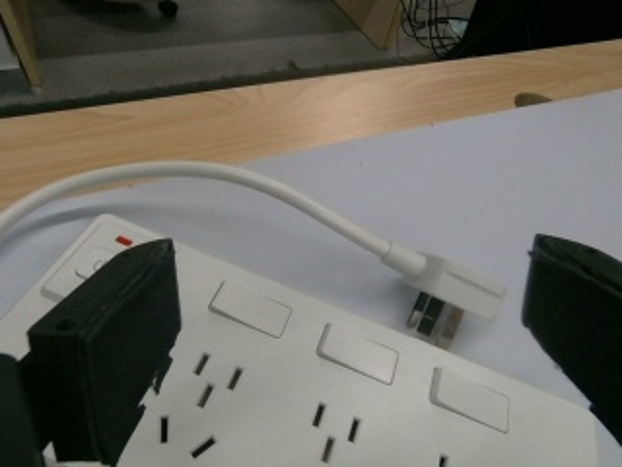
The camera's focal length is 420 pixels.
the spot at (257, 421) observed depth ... 5 in
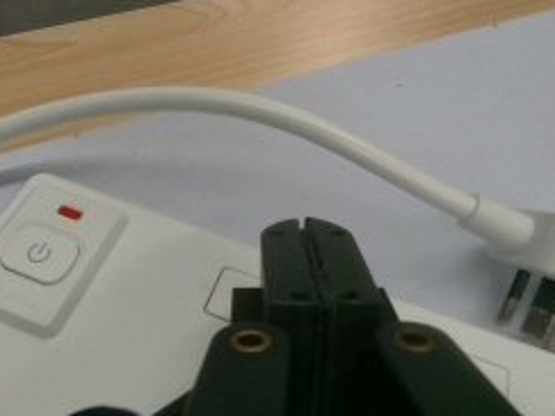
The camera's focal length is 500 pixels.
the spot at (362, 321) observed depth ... 3 in
